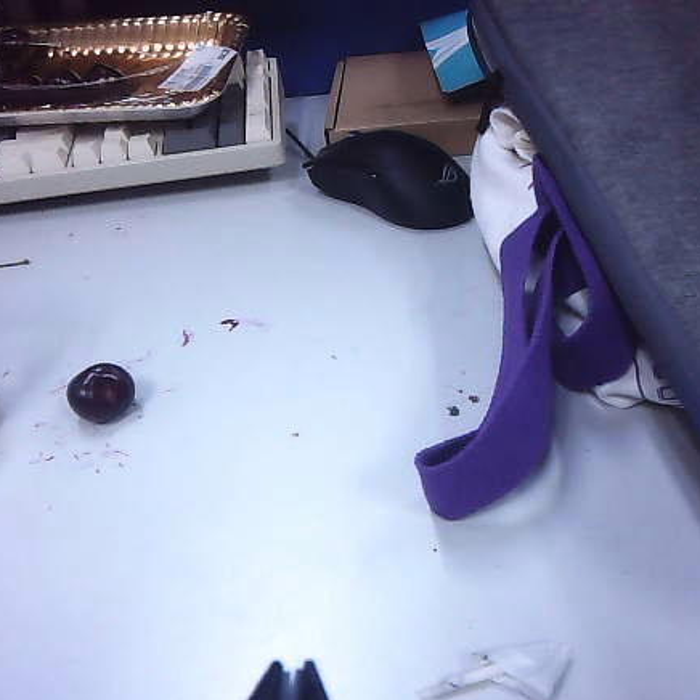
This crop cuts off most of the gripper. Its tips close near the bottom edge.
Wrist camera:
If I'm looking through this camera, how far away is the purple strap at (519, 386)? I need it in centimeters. 26.1 cm
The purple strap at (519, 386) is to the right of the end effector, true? Yes
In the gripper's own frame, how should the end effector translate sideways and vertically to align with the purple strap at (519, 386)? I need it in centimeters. Right 6.3 cm and down 5.6 cm
